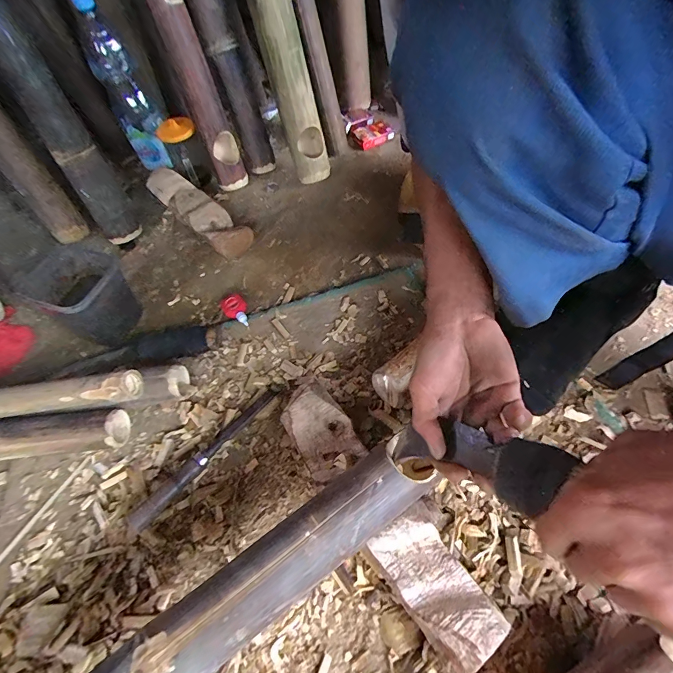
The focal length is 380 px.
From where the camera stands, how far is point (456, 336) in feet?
1.102

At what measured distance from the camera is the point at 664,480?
18.2 centimetres

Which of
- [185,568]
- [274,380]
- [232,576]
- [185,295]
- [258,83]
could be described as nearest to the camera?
[232,576]

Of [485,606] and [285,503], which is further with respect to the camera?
[285,503]

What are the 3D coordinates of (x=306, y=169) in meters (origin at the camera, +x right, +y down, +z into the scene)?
(-0.062, -0.349, 0.787)

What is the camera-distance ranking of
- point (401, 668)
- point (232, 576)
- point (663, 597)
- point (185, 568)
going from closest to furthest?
point (663, 597) < point (232, 576) < point (401, 668) < point (185, 568)

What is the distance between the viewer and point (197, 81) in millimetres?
751

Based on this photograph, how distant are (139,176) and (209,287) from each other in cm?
41.7

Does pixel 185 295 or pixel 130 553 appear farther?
pixel 185 295

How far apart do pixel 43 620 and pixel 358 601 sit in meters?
0.341

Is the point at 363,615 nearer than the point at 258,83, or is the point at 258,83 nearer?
the point at 363,615

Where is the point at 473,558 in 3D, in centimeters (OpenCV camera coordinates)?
(15.3, 24.8, 42.0)

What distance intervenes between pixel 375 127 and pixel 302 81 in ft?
0.798

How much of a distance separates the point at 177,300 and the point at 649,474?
0.675m

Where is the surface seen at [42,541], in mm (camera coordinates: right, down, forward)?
(-360, 251, 460)

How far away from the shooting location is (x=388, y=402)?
20.12 inches

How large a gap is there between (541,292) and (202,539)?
45.6 cm

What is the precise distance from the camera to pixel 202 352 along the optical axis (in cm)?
60.0

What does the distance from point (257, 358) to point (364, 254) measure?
28.6cm

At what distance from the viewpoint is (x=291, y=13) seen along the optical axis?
2.142 ft

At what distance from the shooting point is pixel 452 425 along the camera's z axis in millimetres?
347

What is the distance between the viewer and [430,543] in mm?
406

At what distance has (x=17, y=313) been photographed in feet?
2.141
